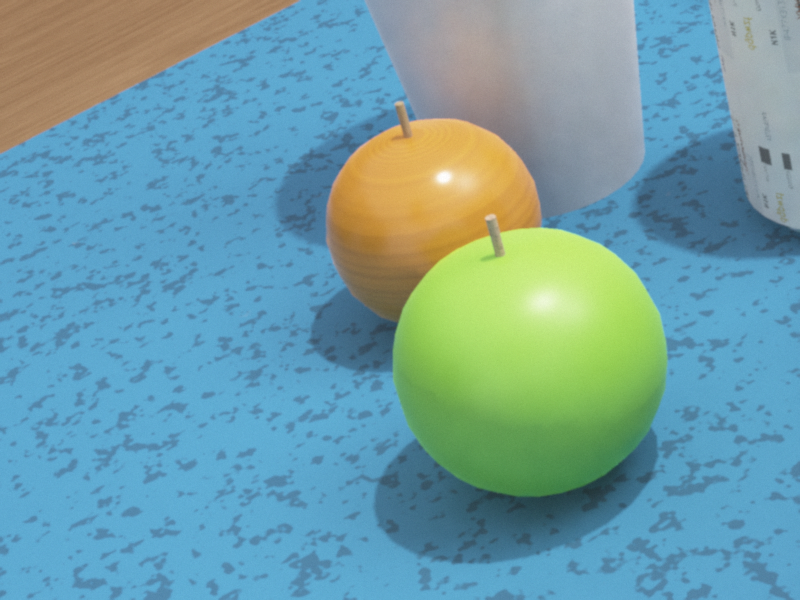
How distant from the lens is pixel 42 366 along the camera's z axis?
0.59 m

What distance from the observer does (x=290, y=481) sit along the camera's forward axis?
504mm

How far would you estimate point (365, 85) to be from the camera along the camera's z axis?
70.8cm

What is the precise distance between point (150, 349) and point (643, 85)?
0.621ft

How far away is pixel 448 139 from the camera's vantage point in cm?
52.6

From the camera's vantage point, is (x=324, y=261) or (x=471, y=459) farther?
(x=324, y=261)

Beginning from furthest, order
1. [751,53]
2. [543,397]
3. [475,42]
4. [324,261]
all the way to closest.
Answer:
[324,261] > [475,42] > [751,53] > [543,397]

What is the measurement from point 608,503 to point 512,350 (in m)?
0.05

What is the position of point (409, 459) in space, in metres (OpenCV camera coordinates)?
(0.002, 0.041, 0.498)

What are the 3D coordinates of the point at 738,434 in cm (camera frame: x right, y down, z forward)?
(8.2, 3.2, 47.1)

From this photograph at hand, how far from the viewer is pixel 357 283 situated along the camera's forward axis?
531 mm

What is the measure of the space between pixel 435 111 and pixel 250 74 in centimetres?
18.3

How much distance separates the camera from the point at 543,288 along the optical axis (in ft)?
1.44

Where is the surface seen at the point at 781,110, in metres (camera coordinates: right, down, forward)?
(0.101, -0.050, 0.514)

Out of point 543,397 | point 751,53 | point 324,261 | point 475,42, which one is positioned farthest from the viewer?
point 324,261

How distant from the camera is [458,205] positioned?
0.52 metres

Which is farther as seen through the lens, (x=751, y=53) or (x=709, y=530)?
(x=751, y=53)

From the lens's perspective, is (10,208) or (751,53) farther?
(10,208)

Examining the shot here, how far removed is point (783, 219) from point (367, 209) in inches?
4.53

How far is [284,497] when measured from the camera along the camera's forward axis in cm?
49.9

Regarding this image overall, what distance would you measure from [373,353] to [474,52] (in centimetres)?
9.0

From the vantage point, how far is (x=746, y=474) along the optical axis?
1.500 feet

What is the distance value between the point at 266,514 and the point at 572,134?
0.15m
